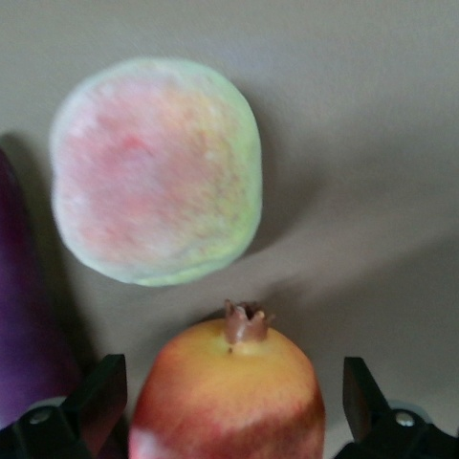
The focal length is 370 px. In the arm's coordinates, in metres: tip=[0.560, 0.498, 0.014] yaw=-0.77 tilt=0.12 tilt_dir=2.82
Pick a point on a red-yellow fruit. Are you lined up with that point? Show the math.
Red-yellow fruit: at (230, 392)
Going straight down, the gripper lands at: (238, 365)
Gap right in the image: about 0.004 m
Gap up in the image: about 0.014 m (measured parallel to the ground, though from here the point appears below the landing spot)
Image right, in the arm's axes = (cos(yaw), sin(yaw)) = (cos(-0.77), sin(-0.77)) = (0.718, -0.696)
Image up, in the arm's axes = (-sin(yaw), cos(yaw)) = (0.696, 0.718)
Move = gap right * image right + gap up * image up = 0.004 * (0.718, -0.696) + 0.014 * (0.696, 0.718) = (0.013, 0.007) m
Goal = tip + move = (0.560, 0.498) + (0.013, 0.007) = (0.573, 0.505) m
Distance to move = sqrt(0.013^2 + 0.007^2) = 0.015 m
Lined up (within 0.02 m)? 0.015 < 0.02, so yes
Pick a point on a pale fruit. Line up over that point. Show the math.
Pale fruit: at (156, 172)
Going straight down, the gripper lands at: (238, 365)
Gap right in the image: about -0.013 m
Gap up in the image: about 0.085 m
Image right, in the arm's axes = (cos(yaw), sin(yaw)) = (cos(-0.77), sin(-0.77)) = (0.718, -0.696)
Image up, in the arm's axes = (-sin(yaw), cos(yaw)) = (0.696, 0.718)
Move = gap right * image right + gap up * image up = -0.013 * (0.718, -0.696) + 0.085 * (0.696, 0.718) = (0.050, 0.070) m
Goal = tip + move = (0.560, 0.498) + (0.050, 0.070) = (0.610, 0.568) m
Distance to move = sqrt(0.050^2 + 0.070^2) = 0.086 m
Lined up to begin with (within 0.02 m)? 0.086 >= 0.02, so no
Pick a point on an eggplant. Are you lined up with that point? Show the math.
Eggplant: at (2, 295)
Going straight down, the gripper lands at: (238, 365)
Gap right in the image: about -0.097 m
Gap up in the image: about 0.035 m
Image right, in the arm's axes = (cos(yaw), sin(yaw)) = (cos(-0.77), sin(-0.77)) = (0.718, -0.696)
Image up, in the arm's axes = (-sin(yaw), cos(yaw)) = (0.696, 0.718)
Move = gap right * image right + gap up * image up = -0.097 * (0.718, -0.696) + 0.035 * (0.696, 0.718) = (-0.045, 0.093) m
Goal = tip + move = (0.560, 0.498) + (-0.045, 0.093) = (0.515, 0.591) m
Distance to move = sqrt((-0.045)^2 + 0.093^2) = 0.103 m
Lined up (within 0.02 m)? 0.103 >= 0.02, so no
